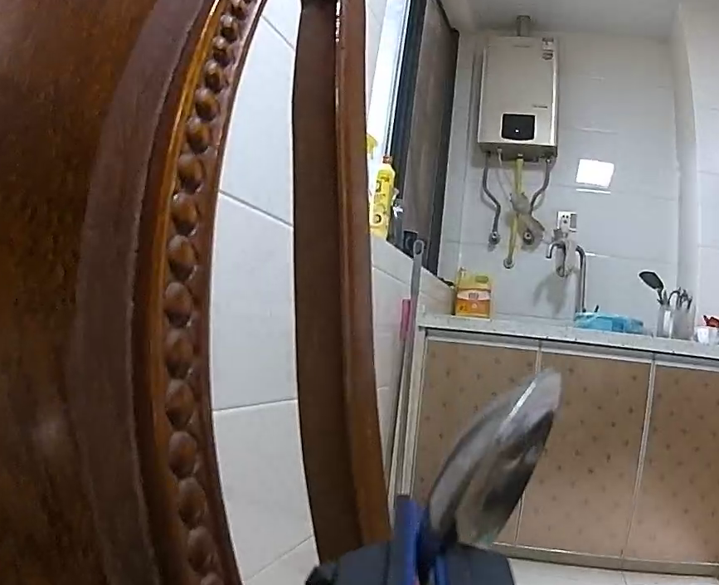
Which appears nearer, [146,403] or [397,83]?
[146,403]

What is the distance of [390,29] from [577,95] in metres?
1.002

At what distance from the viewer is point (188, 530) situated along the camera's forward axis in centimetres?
12.6

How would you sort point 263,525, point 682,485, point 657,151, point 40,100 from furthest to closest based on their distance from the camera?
point 657,151 → point 682,485 → point 263,525 → point 40,100

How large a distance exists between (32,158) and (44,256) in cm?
2.4

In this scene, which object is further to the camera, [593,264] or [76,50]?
[593,264]

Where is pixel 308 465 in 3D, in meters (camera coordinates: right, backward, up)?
(-0.025, -0.229, -0.080)

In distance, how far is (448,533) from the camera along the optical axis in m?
0.099

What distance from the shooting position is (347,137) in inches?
10.41

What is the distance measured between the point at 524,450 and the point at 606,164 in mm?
2267

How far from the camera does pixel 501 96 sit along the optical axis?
2.135m

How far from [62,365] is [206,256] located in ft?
0.208

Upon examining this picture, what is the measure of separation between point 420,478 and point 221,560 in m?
1.635

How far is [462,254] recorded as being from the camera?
2.239 metres

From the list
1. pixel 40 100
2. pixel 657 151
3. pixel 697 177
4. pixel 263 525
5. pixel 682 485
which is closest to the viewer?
pixel 40 100

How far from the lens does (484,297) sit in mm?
2130

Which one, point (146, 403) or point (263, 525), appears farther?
point (263, 525)

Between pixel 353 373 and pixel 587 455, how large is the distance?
1494 mm

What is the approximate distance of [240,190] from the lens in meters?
0.728

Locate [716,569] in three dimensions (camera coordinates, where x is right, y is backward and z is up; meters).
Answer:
(1.187, -1.197, -0.889)

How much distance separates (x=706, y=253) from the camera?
1567 mm

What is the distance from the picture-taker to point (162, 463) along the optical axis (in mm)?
123

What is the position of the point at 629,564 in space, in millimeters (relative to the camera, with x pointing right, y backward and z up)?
(890, -1335, -883)
